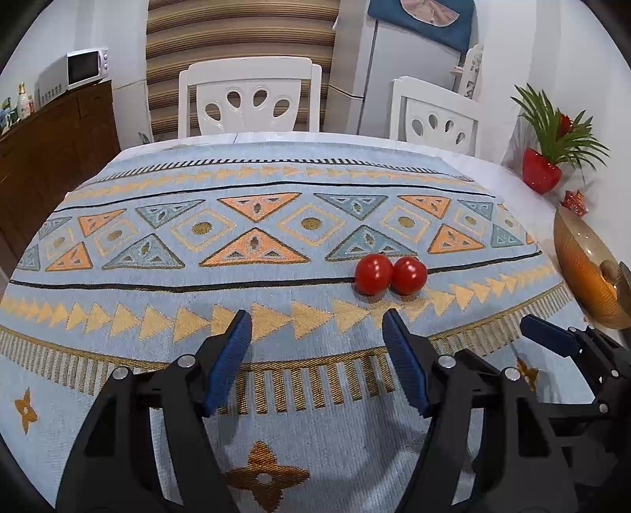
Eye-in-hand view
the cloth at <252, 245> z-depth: 0.194 m
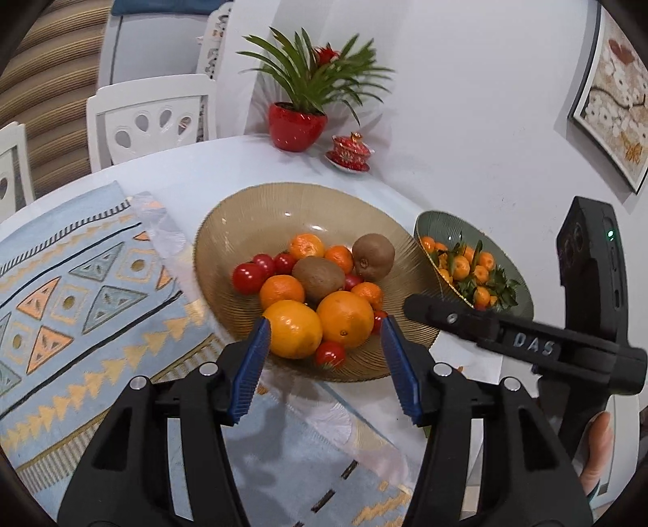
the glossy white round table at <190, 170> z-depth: 0.412 m
